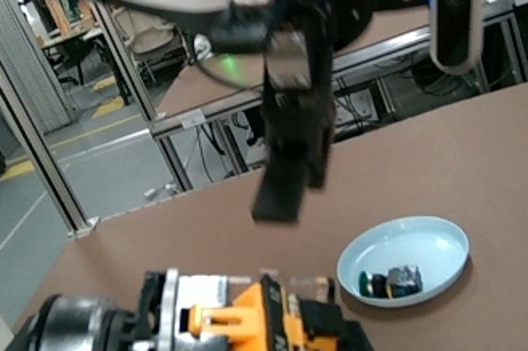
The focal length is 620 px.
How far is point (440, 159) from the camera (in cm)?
110.6
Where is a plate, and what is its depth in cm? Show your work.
Pixel: (427, 242)
Edges: (339, 262), (466, 262)
Size in pixels = 466 − 339 = 127 px
Real size ≈ 17.6 cm
Distance from the camera = focal length × real size / size in pixels = 620 × 17.6 / 127 = 85.9 cm
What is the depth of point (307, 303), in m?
0.14
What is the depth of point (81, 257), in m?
1.30
